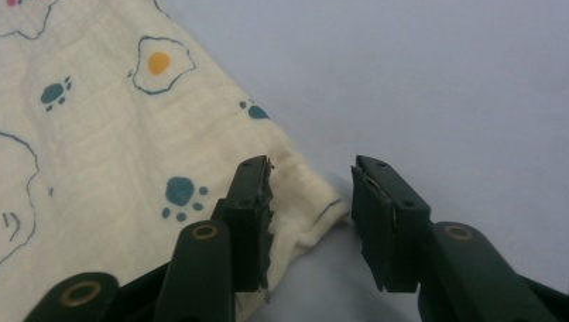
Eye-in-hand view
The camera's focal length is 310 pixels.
For this image, determine the depth of the spot at pixel (566, 24).

14.6 cm

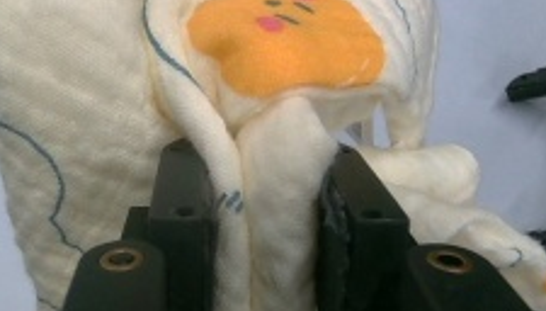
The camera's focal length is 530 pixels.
For this image, determine the depth of the spot at pixel (340, 283).

8.6 cm

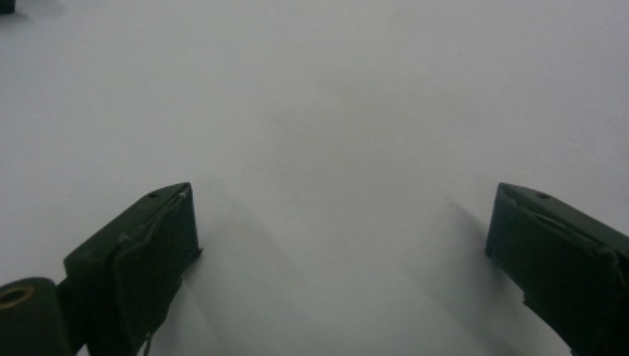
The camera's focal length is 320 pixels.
For this image, determine the depth of the spot at pixel (156, 60).

14.0 cm

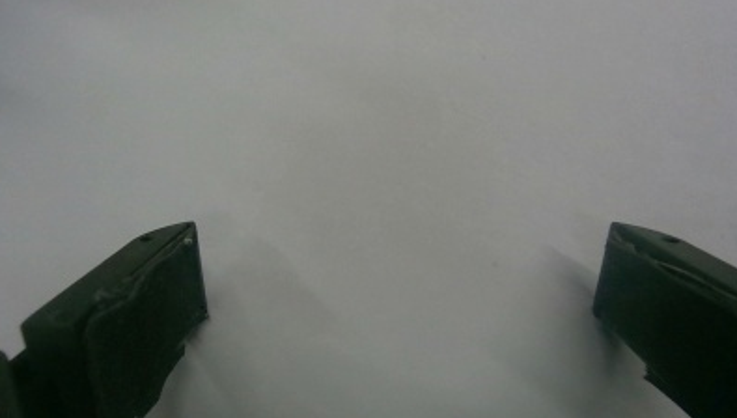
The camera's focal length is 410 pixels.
For this image, determine the depth of the spot at pixel (657, 297).

7.4 cm

